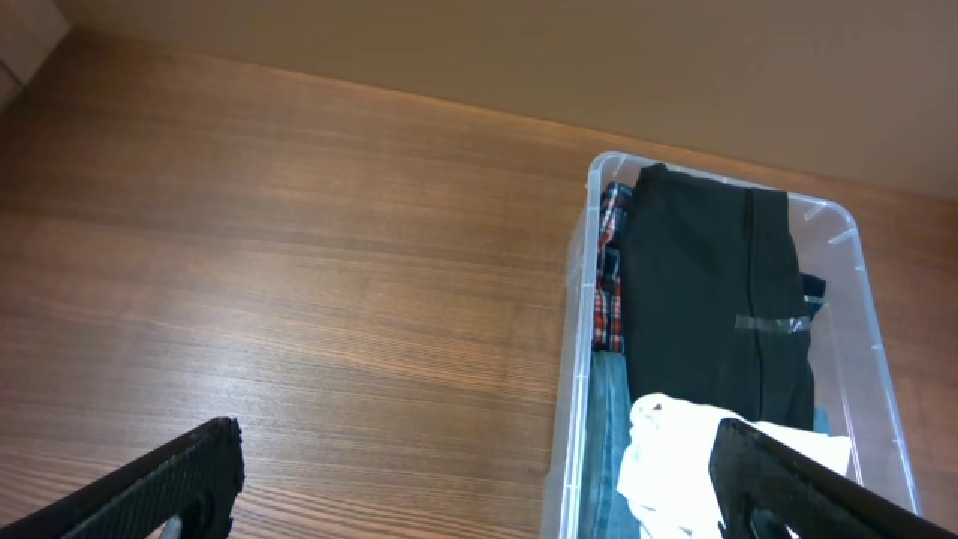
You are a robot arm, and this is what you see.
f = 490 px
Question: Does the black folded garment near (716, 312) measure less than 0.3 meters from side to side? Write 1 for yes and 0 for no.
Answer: 1

